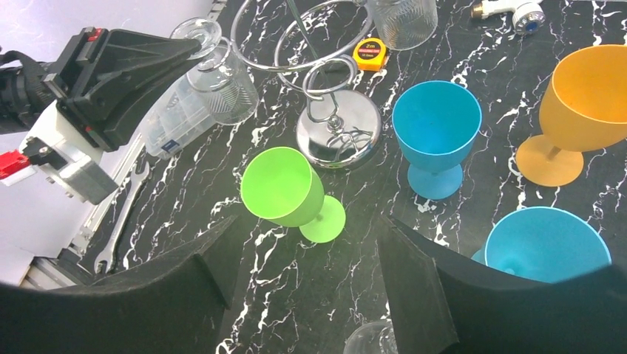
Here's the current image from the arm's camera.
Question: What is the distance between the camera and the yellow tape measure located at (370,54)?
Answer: Somewhere near 54.7 centimeters.

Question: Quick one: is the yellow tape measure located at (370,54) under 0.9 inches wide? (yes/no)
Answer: no

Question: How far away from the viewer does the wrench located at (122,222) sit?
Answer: Close to 61.2 centimeters.

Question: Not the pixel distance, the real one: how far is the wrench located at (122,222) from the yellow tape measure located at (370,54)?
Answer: My estimate is 55.7 centimeters.

